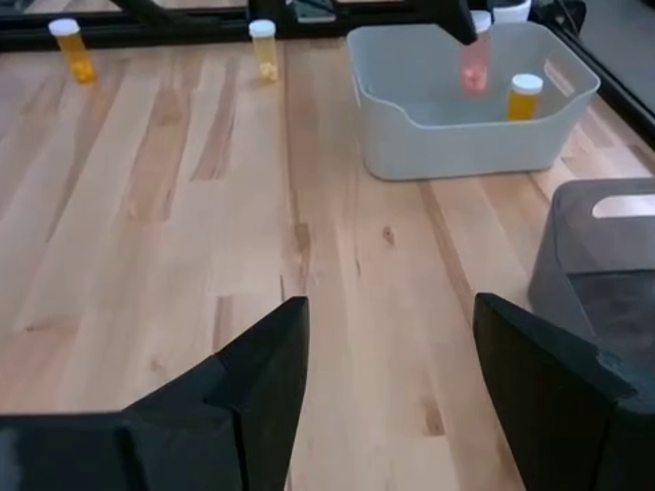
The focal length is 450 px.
(1) How far ahead, along the approach direction, is the round white cap at x=262, y=27 from the gripper fingers? In inches, please.
Solution: Around 16.4 inches
(2) How far should the hand move laterally to line up with the round white cap at x=262, y=27? In inches, please.
Solution: Left 4.4 inches
(3) Give the vertical distance between the gripper's pointing direction and the round white cap at x=262, y=27 in the hand-mounted camera view. In inches, please.
Solution: Up 4.1 inches
